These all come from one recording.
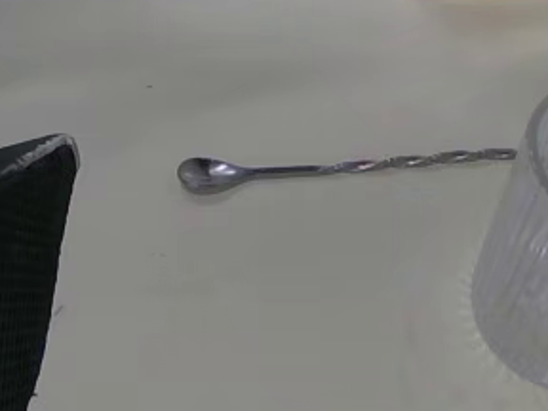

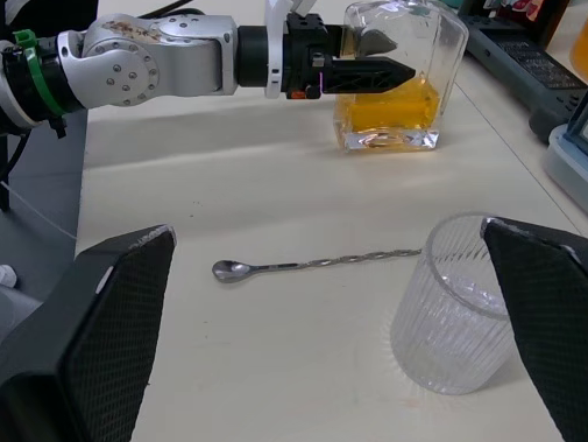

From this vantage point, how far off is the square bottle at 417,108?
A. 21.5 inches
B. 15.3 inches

B

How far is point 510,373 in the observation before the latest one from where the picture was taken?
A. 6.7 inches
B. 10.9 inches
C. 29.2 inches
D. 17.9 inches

B

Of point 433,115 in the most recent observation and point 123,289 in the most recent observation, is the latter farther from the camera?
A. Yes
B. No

B

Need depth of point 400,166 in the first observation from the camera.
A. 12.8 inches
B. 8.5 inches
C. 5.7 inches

A

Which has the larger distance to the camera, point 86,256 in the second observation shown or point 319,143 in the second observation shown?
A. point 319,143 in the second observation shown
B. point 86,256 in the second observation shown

A

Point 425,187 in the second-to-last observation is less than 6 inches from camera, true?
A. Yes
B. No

B

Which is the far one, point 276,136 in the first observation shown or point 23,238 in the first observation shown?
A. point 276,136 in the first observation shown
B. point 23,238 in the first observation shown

A

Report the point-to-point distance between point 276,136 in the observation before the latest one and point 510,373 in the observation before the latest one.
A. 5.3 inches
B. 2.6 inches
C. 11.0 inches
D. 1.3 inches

A

